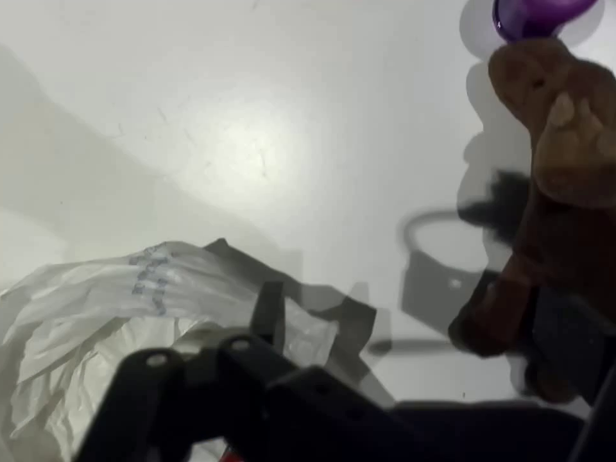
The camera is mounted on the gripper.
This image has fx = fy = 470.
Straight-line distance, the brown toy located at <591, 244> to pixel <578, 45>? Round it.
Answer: 14 centimeters or so.
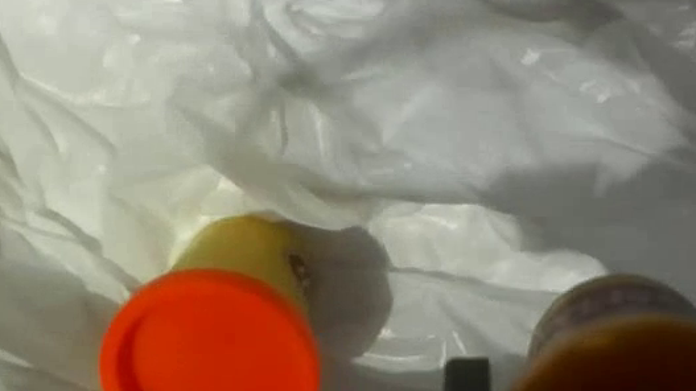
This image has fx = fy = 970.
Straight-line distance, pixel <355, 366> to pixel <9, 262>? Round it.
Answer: 10 centimeters or so.
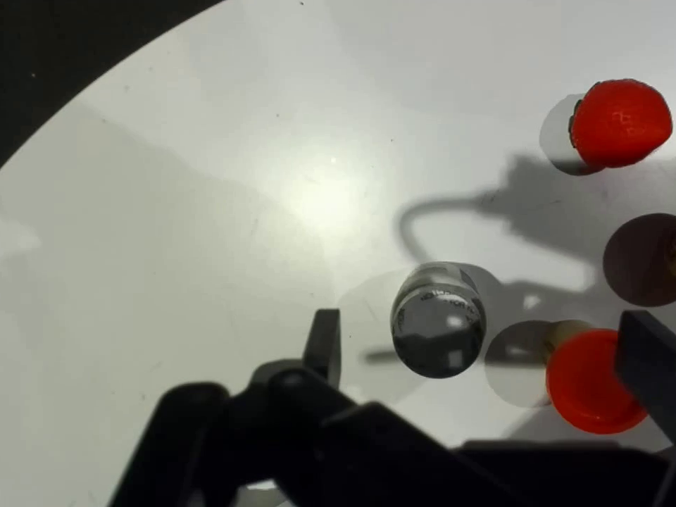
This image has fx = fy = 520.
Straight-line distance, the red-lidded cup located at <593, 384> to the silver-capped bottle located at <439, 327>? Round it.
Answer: 8 centimeters or so.
